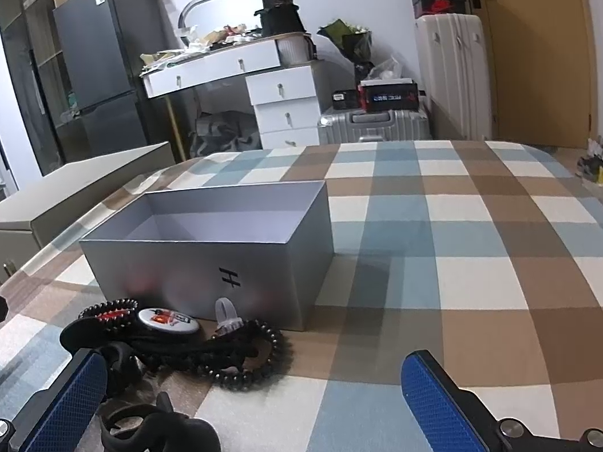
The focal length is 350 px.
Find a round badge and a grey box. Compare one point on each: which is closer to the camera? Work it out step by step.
Round badge: at (167, 321), depth ≈ 22.4 cm
Grey box: at (256, 246), depth ≈ 19.6 cm
Compare the depths: 19.6 < 22.4
Closer to the camera: grey box
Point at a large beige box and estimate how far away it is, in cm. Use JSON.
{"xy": [27, 220], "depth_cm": 45.8}
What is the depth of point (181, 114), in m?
2.130
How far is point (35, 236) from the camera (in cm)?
46.1
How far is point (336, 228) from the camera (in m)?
0.328
